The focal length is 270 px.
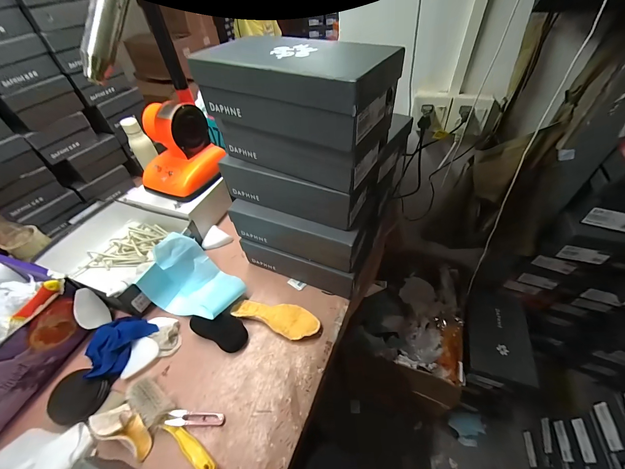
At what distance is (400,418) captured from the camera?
102.5cm

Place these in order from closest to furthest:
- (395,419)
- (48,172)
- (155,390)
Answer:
(155,390) < (48,172) < (395,419)

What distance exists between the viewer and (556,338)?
105.1 centimetres

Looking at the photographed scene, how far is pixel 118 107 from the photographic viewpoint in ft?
2.916

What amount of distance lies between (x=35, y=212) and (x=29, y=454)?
0.647 m

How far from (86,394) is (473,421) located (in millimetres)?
1215

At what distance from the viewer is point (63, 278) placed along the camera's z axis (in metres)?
0.547

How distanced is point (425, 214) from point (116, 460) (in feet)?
3.120

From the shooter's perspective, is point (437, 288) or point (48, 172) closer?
point (48, 172)

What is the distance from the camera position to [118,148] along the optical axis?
3.039ft

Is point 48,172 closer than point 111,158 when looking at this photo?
Yes

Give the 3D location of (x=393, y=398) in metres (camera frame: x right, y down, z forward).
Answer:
(0.315, 0.634, 1.047)

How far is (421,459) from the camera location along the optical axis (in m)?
0.970

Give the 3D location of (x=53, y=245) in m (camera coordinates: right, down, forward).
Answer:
(-0.673, 0.028, 0.700)

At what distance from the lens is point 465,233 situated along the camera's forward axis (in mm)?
852

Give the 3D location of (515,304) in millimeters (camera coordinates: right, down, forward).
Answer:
(676, 234, 899)

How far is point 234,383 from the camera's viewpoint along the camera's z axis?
531 millimetres

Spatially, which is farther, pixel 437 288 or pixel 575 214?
pixel 437 288

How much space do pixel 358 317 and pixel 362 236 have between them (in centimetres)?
44.8

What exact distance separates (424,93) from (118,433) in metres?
0.927

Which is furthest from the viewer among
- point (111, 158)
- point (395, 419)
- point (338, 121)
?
point (395, 419)

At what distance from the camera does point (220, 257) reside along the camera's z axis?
2.497ft

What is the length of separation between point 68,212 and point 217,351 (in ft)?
2.377
